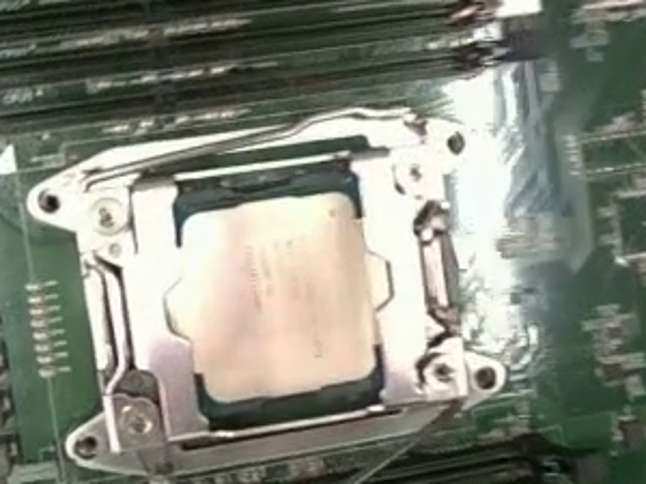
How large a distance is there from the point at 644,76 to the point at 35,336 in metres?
0.156

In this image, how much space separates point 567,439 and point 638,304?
3.7 cm

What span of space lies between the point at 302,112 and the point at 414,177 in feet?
0.096

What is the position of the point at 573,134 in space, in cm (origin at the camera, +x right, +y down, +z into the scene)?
(6.0, -2.6, 20.9)

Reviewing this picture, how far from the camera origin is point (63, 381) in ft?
0.621

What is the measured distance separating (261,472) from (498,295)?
69 mm

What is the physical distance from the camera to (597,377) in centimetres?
21.6

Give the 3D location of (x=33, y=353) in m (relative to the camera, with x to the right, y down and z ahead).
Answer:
(-0.065, 0.025, 0.187)

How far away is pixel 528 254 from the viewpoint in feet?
0.687

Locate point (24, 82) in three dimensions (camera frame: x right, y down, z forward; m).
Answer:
(-0.065, -0.035, 0.181)

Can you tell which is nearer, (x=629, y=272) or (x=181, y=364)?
(x=181, y=364)

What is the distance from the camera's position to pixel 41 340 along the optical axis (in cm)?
18.7

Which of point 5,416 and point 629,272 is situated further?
point 629,272

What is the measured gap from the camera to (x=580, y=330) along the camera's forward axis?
21.4 cm

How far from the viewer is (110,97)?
184 millimetres

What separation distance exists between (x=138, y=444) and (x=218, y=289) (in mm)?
39

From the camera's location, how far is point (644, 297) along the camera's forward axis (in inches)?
8.52

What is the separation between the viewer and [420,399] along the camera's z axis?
0.657 feet

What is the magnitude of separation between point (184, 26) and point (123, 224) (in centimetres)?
4.6

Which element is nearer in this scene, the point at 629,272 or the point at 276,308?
the point at 276,308

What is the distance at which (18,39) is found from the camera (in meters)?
0.180
